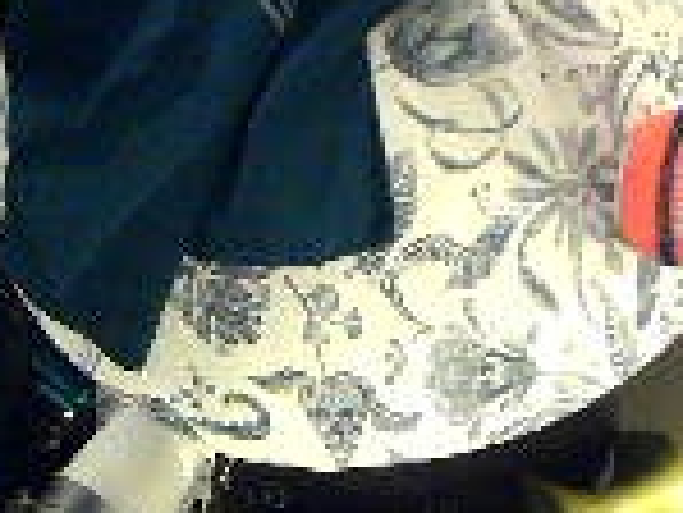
Looking at this photo, what's the depth of the crumpled dark blue cloth at pixel (213,66)?
0.177 metres
From where this photo was taken, how far away is the spot at pixel (566,290)?
0.213 metres
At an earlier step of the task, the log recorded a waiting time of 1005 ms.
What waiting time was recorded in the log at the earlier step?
1005 ms
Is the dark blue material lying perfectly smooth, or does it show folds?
The dark blue material shows folds and creases.
Give the 3D distance separating the spot at pixel (598,20) and the spot at pixel (410,258).
0.236 metres
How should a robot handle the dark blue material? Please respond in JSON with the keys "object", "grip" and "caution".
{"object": "dark blue material", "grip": "pinch a loose edge gently and lift slowly", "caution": "avoid catching the floral-patterned surface beneath or beside it"}
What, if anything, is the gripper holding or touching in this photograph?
It cannot be determined with certainty, although a pale, translucent piece at the lower left appears to meet the edge of the floral-patterned surface.
